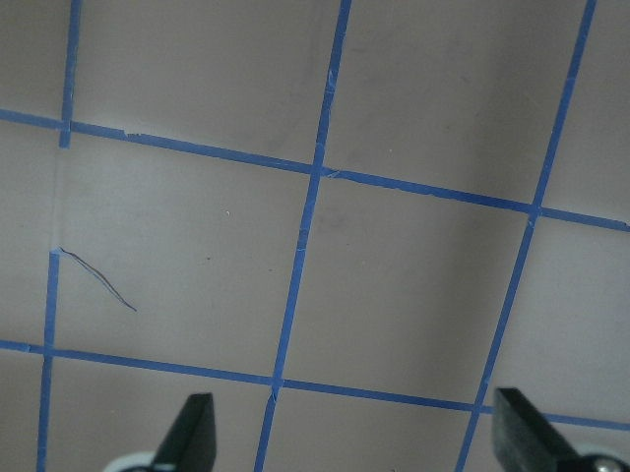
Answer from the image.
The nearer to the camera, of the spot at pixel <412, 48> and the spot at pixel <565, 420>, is the spot at pixel <412, 48>.
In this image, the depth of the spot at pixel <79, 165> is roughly 45 centimeters.
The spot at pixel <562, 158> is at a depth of 47 centimeters.
